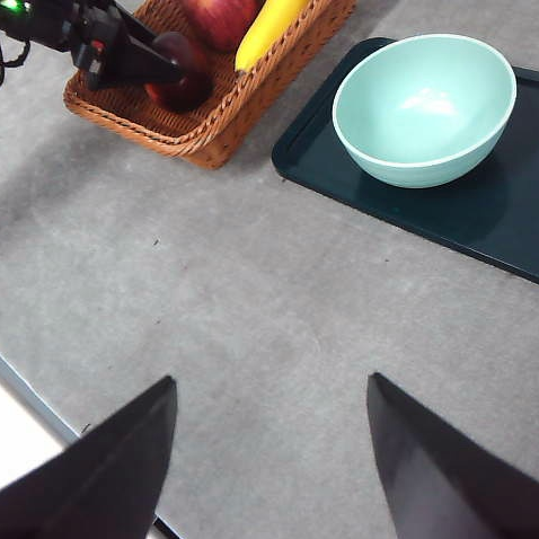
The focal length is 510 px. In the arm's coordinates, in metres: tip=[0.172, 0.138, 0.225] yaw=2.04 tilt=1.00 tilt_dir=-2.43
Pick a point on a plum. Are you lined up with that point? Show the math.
Plum: at (190, 86)
Spot straight below the gripper: (395, 514)
Gap right in the picture ≈ -0.134 m
Gap up in the picture ≈ 0.359 m
Picture right, in the arm's axes = (cos(yaw), sin(yaw)) = (cos(2.04), sin(2.04)) = (-0.452, 0.892)
Picture up, in the arm's axes = (-sin(yaw), cos(yaw)) = (-0.892, -0.452)
Move = gap right · picture right + gap up · picture up = -0.134 · (-0.452, 0.892) + 0.359 · (-0.892, -0.452) = (-0.260, -0.282) m
Target = tip + move = (0.172, 0.138) + (-0.260, -0.282) = (-0.088, -0.144) m
Distance to move = √((-0.260)² + (-0.282)²) = 0.384 m
Lined up (within 0.02 m)? 0.384 ≥ 0.02, so no
